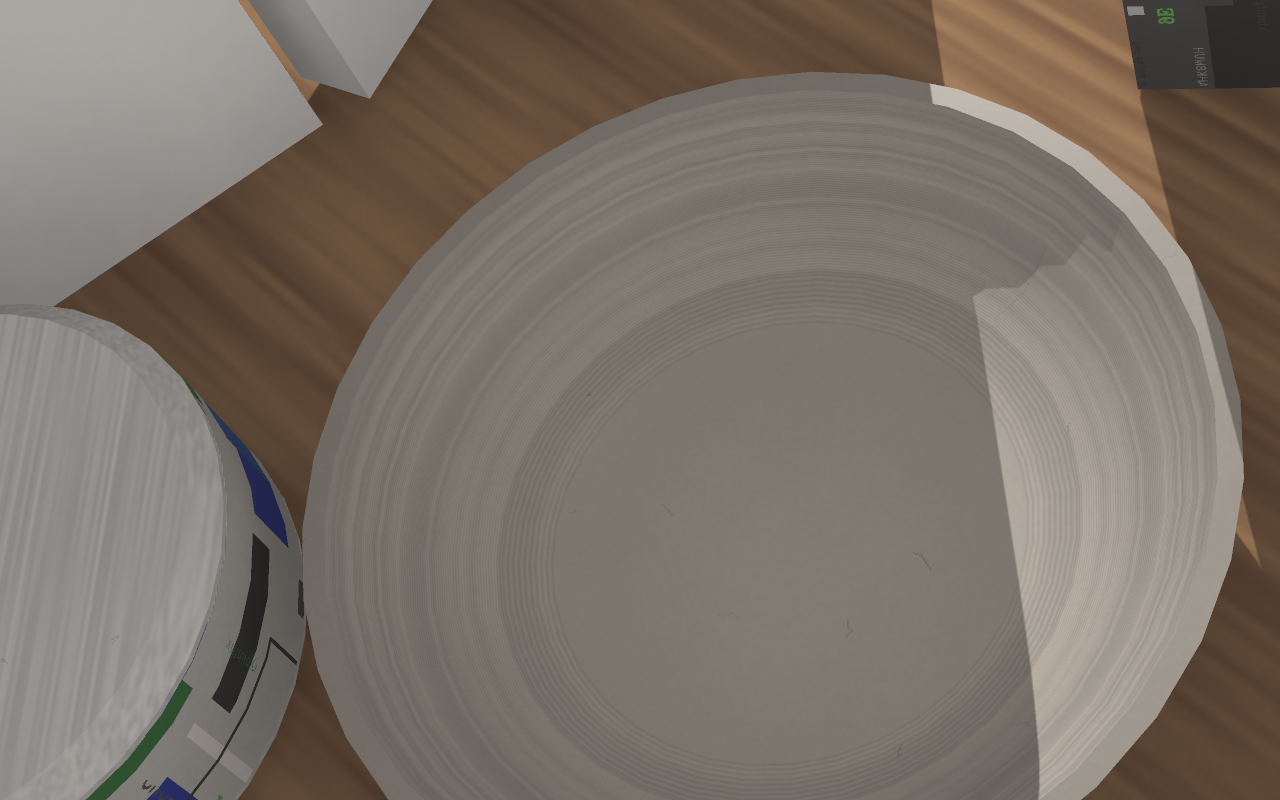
Question: Say which is more distant from the camera: the bowl at (778,465) or the spot at (315,116).
(A) the bowl at (778,465)
(B) the spot at (315,116)
Answer: (B) the spot at (315,116)

Question: What is the distance between the camera and the spot at (523,647)?
(A) 0.125 m
(B) 0.310 m
(C) 0.079 m
(D) 0.197 m
Answer: (B) 0.310 m

Question: In this image, is the spot at (606,764) over 0.4 m away from the camera?
(A) Yes
(B) No
Answer: (B) No

Question: Can you measure the bowl at (778,465) to the spot at (562,540)?
(A) 0.020 m
(B) 0.031 m
(C) 0.012 m
Answer: (B) 0.031 m

Question: From this vantage point, how far off is the spot at (706,215)?
(A) 0.698 m
(B) 0.327 m
Answer: (B) 0.327 m

Question: how far away is the spot at (249,530) from the camera in this shot
(A) 0.310 m
(B) 0.187 m
Answer: (A) 0.310 m

Question: Give the depth of the spot at (562,540) relative to the camera.
(A) 0.318 m
(B) 0.577 m
Answer: (A) 0.318 m

Question: For this image, determine the depth of the spot at (680,707).
(A) 0.159 m
(B) 0.301 m
(C) 0.572 m
(D) 1.085 m
Answer: (B) 0.301 m

